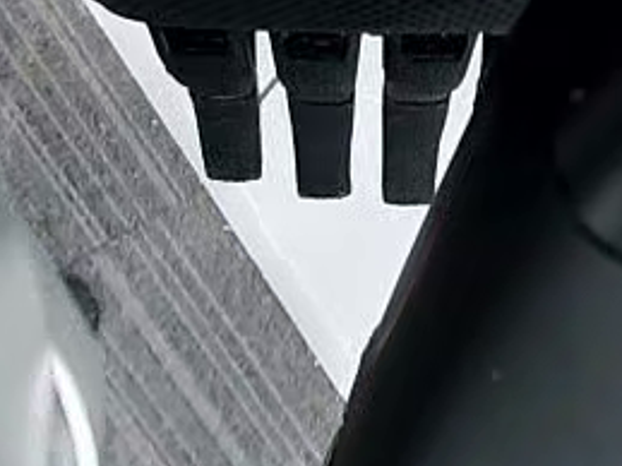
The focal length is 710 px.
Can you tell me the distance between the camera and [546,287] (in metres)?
0.047

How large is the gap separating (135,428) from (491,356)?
1.885 feet

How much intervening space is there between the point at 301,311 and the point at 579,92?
0.562m

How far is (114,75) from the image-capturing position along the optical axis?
619 mm

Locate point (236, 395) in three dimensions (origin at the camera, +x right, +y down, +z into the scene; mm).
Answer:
(-62, 137, 610)

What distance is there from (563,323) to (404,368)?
0.048ft

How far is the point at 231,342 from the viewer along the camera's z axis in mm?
616

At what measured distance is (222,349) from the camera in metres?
0.612

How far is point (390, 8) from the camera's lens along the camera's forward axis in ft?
0.235

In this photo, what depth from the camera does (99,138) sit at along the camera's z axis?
0.609 meters

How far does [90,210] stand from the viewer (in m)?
0.599

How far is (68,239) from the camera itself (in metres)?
0.592

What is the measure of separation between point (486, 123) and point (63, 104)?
60.1 cm

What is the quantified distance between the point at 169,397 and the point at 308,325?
0.421 ft

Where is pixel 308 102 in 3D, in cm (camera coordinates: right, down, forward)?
(0.0, -2.5, 13.6)

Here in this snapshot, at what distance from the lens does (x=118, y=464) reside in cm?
57.7

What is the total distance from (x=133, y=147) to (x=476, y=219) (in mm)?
592

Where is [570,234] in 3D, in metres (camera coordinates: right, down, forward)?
(0.017, 0.000, 0.045)
